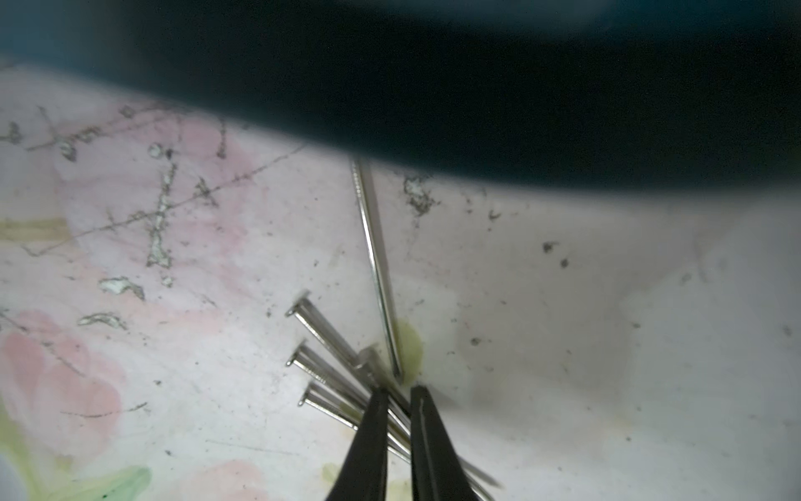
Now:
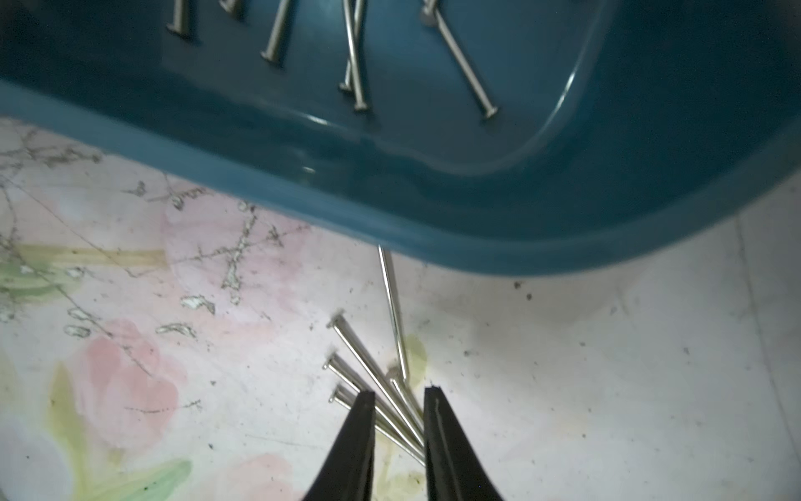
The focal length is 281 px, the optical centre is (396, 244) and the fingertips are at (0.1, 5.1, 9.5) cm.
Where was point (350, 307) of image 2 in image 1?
[316, 286]
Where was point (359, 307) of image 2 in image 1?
[329, 286]
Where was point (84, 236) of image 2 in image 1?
out of view
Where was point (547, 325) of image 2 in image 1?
[588, 301]
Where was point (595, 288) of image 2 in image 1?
[661, 249]
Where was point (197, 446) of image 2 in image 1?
[152, 453]
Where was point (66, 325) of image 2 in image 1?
out of view
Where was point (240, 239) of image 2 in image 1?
[160, 199]
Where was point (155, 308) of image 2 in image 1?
[71, 295]
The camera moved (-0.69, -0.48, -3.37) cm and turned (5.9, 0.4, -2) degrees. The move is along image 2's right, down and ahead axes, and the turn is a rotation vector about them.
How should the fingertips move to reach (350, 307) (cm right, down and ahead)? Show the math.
Match in image 1: (316, 286)
Lens distortion: small
Corrected for the turn = (316, 286) rotated by (-5.9, -0.4, 2) degrees = (310, 313)
Parallax in x = 310 - 350 = -40 px
Pixels from centre = 310 - 396 = -86 px
Depth = (focal length * move right - pixels from centre * move ahead) / parallax = (281 * (-0.69) - (-86) * (-3.37)) / (-40) = (-193.89 - 289.82) / (-40) = -483.71 / (-40) = 12.1 cm
Right of the camera: about -2.0 cm
Down from the camera: about 2.5 cm
Offset = (right, down, depth) - fingertips = (-2.0, 2.5, 12.1) - (0.1, 5.1, 9.5) = (-2.1, -2.6, 2.6) cm
Between the fingers? no
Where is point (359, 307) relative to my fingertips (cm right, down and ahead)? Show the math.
Match in image 1: (329, 286)
Lens distortion: small
Corrected for the turn = (329, 286) rotated by (-5.9, -0.4, 2) degrees = (324, 314)
Parallax in x = 324 - 359 = -35 px
Pixels from centre = 324 - 396 = -72 px
Depth = (focal length * move right - pixels from centre * move ahead) / parallax = (281 * (-0.69) - (-72) * (-3.37)) / (-35) = (-193.89 - 242.64) / (-35) = -436.53 / (-35) = 12.5 cm
Right of the camera: about -1.7 cm
Down from the camera: about 2.6 cm
Offset = (right, down, depth) - fingertips = (-1.7, 2.6, 12.5) - (0.1, 5.1, 9.5) = (-1.8, -2.5, 3.0) cm
Between the fingers? no
